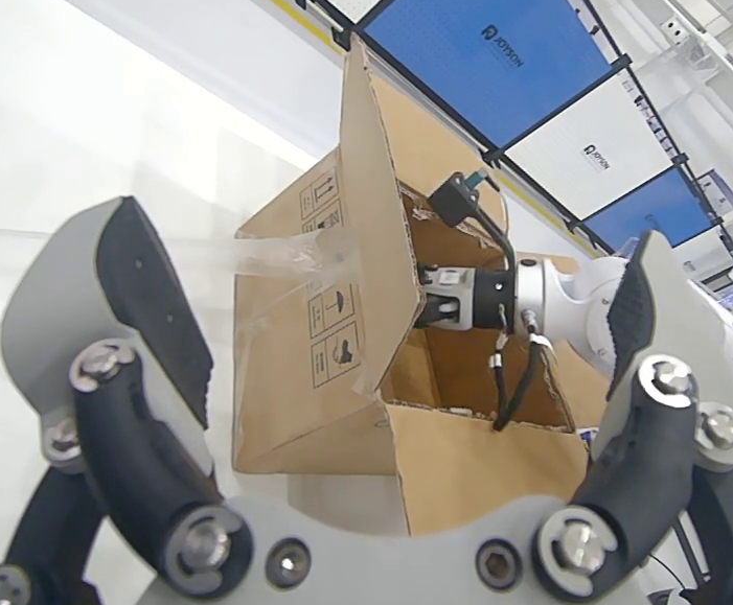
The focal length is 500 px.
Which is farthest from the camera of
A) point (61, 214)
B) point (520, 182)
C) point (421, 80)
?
point (520, 182)

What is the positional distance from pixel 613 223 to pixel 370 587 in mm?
4861

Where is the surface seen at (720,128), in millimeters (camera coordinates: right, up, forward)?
(4115, 1978, 5281)

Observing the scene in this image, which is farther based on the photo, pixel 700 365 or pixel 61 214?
pixel 61 214

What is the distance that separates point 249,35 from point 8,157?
6.091 feet

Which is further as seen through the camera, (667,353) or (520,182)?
(520,182)

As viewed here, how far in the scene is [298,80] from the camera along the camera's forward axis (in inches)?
81.56

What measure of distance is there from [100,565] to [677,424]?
345mm

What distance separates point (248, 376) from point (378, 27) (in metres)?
2.642

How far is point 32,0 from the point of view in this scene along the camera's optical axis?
461 mm

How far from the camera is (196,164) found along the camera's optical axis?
535mm

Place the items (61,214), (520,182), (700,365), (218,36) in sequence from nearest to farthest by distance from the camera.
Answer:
(700,365) < (61,214) < (218,36) < (520,182)

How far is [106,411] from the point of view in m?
0.079

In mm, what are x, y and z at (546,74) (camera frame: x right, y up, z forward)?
(1157, 1450, 2965)

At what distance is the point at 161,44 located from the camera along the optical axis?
154.7 centimetres

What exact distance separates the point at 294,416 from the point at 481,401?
0.303 m

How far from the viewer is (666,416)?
0.079m

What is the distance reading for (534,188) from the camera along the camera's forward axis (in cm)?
390.9

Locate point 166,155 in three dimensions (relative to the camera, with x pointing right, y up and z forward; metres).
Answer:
(-0.209, 0.153, 0.510)

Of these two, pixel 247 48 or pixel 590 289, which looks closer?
pixel 590 289

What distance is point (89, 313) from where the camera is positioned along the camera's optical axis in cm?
8.9

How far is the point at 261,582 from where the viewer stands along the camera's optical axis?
64mm

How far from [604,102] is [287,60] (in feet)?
7.634
